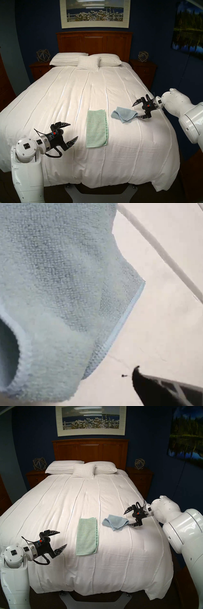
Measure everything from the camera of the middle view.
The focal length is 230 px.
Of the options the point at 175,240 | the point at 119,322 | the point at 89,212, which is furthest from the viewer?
the point at 175,240

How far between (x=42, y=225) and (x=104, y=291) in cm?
6.3

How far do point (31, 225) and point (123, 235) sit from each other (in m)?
0.126

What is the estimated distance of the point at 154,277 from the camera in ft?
0.867

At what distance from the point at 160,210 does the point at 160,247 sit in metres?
0.069

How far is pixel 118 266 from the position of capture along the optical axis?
19.2 cm

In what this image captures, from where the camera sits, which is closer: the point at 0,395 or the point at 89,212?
the point at 0,395

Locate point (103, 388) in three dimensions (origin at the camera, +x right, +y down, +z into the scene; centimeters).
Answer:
(0.3, 6.3, 17.3)

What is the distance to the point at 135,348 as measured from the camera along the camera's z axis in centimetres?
21.1

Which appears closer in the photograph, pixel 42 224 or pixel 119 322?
pixel 42 224

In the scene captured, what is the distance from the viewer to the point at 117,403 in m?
0.179

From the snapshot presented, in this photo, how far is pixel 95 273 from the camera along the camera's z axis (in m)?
0.155

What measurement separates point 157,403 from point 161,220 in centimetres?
27.6

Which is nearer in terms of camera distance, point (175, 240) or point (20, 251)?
point (20, 251)

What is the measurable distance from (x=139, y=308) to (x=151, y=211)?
145 mm

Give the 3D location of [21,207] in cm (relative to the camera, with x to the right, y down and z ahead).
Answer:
(-4.5, -5.6, 12.7)

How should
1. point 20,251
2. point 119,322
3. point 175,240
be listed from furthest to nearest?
point 175,240
point 119,322
point 20,251

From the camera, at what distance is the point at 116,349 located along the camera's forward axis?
0.631ft

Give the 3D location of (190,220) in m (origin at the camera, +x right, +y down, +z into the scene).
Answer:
(0.155, -0.144, 0.410)

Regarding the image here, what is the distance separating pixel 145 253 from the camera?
0.263 m

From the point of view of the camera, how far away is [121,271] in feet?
0.642

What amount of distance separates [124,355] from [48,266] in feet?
0.344

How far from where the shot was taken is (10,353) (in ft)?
0.348
